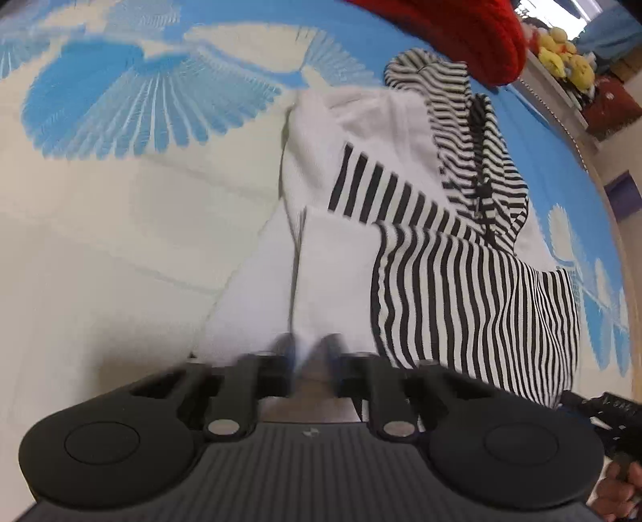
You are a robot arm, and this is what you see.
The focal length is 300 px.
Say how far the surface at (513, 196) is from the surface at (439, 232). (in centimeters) ~21.1 cm
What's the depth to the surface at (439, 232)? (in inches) 9.2 in from the camera.
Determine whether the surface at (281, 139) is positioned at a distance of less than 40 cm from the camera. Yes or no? yes
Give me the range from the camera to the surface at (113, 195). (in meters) The camera is 0.158 m from the surface at (113, 195).
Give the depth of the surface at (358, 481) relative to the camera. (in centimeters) 4.5 cm.
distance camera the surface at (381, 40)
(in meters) Approximately 0.386 m.
